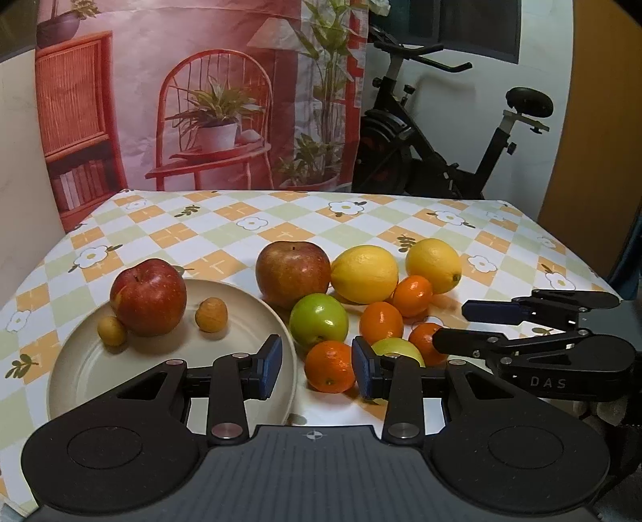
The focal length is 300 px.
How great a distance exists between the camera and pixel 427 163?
124.4 cm

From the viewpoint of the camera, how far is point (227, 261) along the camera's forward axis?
339 mm

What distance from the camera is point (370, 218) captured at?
17.98 inches

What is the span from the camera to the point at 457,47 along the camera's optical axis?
3.759 ft

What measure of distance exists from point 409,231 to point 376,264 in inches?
7.29

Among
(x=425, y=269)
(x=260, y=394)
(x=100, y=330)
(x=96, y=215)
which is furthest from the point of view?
(x=96, y=215)

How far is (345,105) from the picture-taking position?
3.835 feet

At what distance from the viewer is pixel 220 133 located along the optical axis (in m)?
0.85

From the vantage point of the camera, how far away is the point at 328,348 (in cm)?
19.7

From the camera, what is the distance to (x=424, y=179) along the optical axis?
129.0cm

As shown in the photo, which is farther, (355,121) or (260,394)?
(355,121)

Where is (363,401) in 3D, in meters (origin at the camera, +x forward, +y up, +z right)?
(0.202, -0.095, 0.036)

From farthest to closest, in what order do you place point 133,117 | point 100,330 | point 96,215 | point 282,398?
point 133,117 > point 96,215 > point 100,330 > point 282,398

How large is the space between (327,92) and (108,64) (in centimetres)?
84.4

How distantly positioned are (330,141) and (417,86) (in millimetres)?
678

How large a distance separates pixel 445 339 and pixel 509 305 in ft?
0.21

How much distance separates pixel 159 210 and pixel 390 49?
1.10 metres

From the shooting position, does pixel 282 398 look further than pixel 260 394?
Yes

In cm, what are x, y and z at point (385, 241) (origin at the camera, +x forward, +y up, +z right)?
(39.6, 4.0, 9.6)

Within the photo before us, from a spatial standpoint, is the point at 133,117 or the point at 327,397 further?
the point at 133,117

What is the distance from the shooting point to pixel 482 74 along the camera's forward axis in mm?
1061

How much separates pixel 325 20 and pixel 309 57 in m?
0.19

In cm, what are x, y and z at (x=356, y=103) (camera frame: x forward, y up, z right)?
(120.4, 76.0, 19.3)
